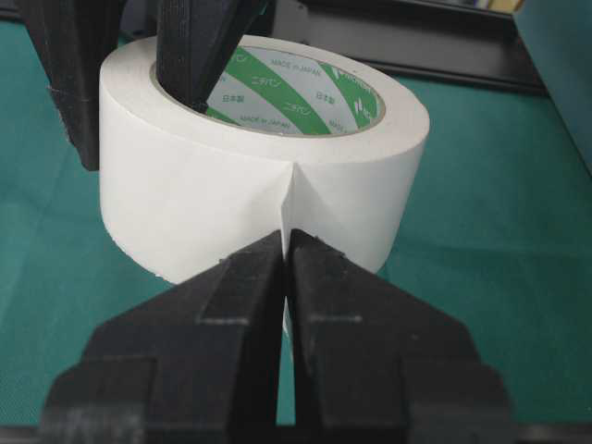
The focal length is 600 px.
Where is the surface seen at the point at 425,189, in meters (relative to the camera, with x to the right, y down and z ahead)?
(0.112, -0.035, 0.503)

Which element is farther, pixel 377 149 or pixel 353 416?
pixel 377 149

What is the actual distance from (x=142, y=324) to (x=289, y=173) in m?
0.067

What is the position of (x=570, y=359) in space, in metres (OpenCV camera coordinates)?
(0.187, 0.087, 0.404)

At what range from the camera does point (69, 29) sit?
0.168 m

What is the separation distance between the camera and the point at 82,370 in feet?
0.257

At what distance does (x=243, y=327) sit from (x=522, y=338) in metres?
0.362

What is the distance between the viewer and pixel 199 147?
14.6cm

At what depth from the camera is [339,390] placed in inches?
3.06

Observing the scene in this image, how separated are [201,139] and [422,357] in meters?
0.088

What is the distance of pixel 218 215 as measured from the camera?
0.505 ft

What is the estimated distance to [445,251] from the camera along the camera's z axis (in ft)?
1.491

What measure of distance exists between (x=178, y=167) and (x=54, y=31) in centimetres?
6.0

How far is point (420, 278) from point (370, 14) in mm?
400

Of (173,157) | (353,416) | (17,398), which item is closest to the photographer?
(353,416)

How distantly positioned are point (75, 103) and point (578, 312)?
38.5cm

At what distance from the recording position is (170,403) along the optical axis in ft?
0.254

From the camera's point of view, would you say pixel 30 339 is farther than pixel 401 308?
Yes

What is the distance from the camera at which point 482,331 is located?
406mm

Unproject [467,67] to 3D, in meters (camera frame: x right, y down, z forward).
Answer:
(0.192, -0.179, 0.660)

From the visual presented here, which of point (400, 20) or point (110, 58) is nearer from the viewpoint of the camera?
point (110, 58)

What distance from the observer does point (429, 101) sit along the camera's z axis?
1.979ft

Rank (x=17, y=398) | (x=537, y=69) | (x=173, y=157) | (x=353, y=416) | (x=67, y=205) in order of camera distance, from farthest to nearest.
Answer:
(x=537, y=69) > (x=67, y=205) > (x=17, y=398) > (x=173, y=157) > (x=353, y=416)
